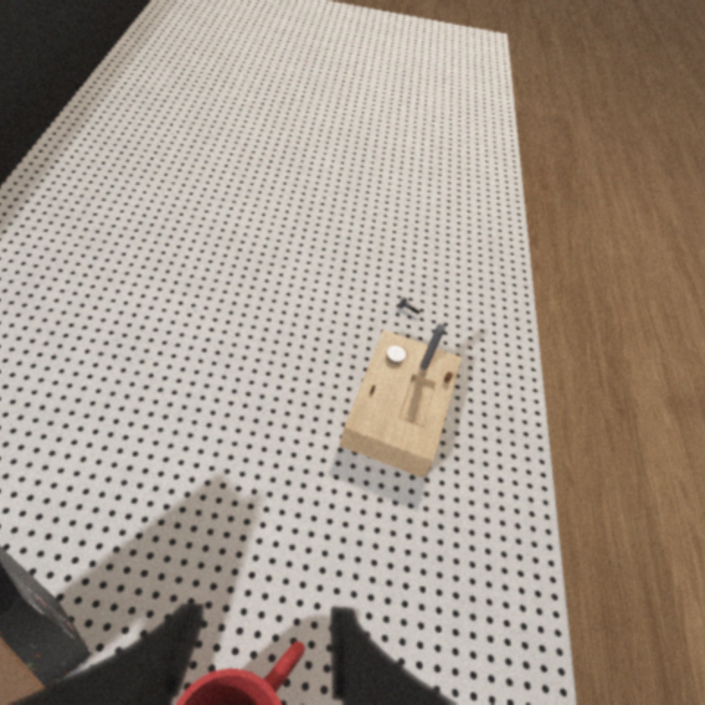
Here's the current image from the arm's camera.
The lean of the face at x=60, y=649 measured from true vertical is 0 deg.
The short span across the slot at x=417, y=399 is 2.6 centimetres.
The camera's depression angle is 52 deg.
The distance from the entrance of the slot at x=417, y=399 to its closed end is 0.6 centimetres.
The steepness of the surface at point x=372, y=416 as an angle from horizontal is 0 deg.
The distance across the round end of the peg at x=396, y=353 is 1.9 centimetres.
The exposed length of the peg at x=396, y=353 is 0.7 centimetres.
